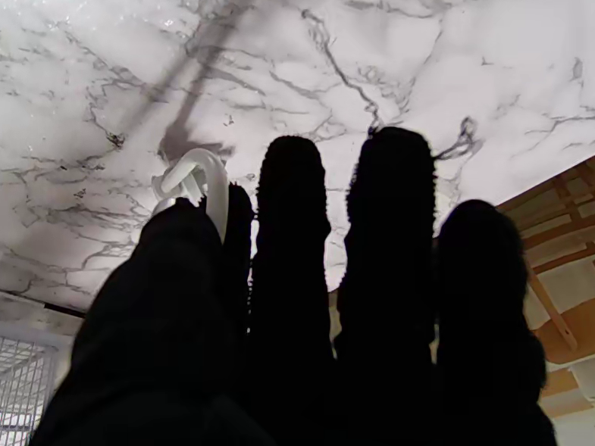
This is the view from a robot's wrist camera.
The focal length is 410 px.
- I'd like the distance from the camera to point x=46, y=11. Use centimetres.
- 17.0 centimetres or so.
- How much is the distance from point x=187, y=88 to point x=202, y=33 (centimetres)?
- approx 3.2 centimetres
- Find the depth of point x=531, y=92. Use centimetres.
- I'd say 25.9 centimetres.
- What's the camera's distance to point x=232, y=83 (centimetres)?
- Roughly 21.6 centimetres.
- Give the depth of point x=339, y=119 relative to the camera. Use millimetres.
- It's 249 millimetres away.
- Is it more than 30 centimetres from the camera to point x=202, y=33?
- no
